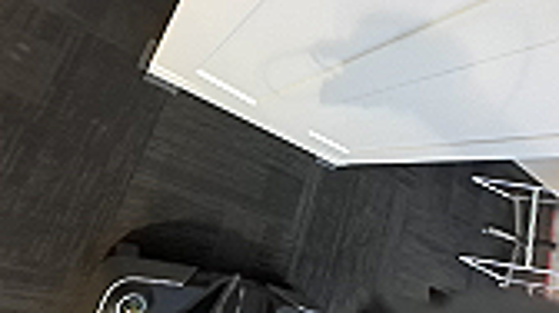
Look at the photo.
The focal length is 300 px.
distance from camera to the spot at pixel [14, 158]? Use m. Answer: Approximately 0.727 m.
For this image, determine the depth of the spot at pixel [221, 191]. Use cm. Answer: The depth is 100.5 cm.
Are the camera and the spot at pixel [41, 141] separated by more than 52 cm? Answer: yes
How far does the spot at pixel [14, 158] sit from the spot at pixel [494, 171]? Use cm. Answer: It comes to 248.5 cm.
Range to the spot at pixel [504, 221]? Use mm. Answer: Roughly 2073 mm from the viewpoint.
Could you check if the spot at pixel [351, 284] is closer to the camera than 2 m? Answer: yes
